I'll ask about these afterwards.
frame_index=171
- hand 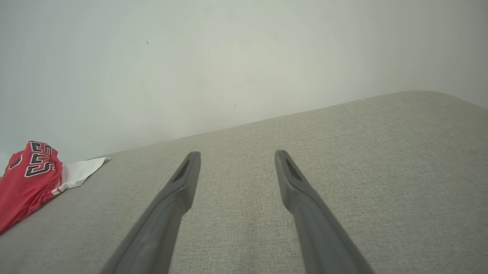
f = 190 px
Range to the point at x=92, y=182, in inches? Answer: 15.6
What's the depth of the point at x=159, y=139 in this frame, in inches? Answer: 27.2
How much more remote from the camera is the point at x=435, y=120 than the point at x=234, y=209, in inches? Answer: 1.9
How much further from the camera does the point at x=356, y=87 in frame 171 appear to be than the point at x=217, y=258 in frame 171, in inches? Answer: 13.8
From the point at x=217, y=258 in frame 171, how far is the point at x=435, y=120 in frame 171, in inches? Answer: 14.8
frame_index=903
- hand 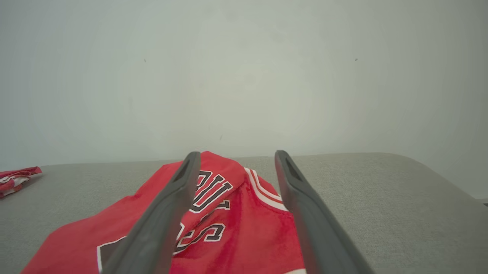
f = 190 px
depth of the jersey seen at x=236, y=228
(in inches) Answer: 8.9
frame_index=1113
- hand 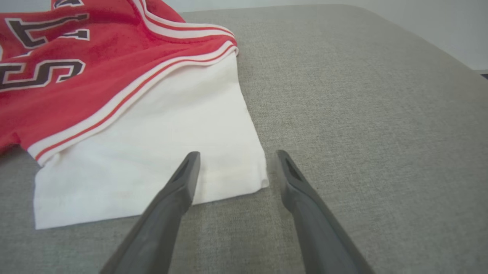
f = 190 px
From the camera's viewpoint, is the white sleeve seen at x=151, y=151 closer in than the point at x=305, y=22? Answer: Yes
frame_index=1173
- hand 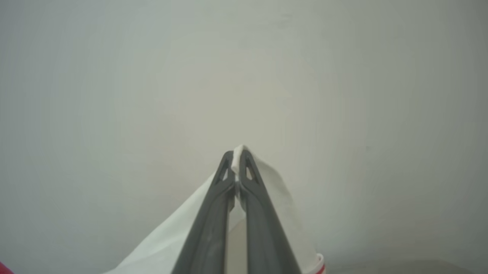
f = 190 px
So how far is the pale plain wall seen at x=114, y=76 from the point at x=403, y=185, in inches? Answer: 28.6
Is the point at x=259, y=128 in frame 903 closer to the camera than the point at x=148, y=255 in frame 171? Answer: No
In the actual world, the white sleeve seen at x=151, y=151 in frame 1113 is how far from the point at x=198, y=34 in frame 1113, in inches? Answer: 5.3
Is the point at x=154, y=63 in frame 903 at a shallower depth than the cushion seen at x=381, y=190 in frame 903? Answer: No
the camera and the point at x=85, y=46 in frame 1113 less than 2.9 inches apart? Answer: No
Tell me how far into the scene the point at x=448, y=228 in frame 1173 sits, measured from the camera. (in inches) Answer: 16.6
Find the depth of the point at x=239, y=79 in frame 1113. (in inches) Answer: 6.6
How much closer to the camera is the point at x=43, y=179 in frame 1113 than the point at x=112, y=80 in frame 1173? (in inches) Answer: 12.8
